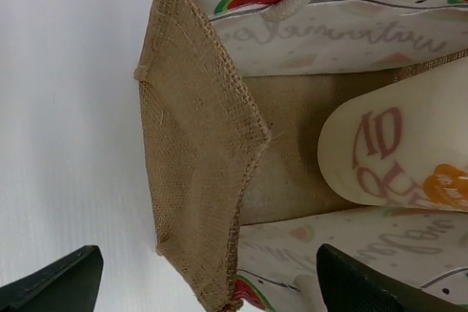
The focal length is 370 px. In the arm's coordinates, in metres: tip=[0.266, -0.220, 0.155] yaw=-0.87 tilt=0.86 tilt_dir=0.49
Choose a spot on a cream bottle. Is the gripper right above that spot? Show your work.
Cream bottle: at (376, 163)
Going straight down, the gripper lands at: (183, 239)
Gap right in the picture ~ 0.119 m
Gap up in the picture ~ 0.042 m
Picture right, in the arm's axes = (cos(yaw), sin(yaw)) = (cos(-0.87), sin(-0.87)) = (0.645, -0.764)
Picture up, in the arm's axes = (-sin(yaw), cos(yaw)) = (0.764, 0.645)
Move = gap right * picture right + gap up * picture up = 0.119 * (0.645, -0.764) + 0.042 * (0.764, 0.645) = (0.109, -0.064) m
Goal = tip + move = (0.266, -0.220) + (0.109, -0.064) = (0.375, -0.284) m
Length of the move = sqrt(0.109**2 + (-0.064)**2) = 0.126 m
Lined up (within 0.02 m)? 0.126 >= 0.02, so no
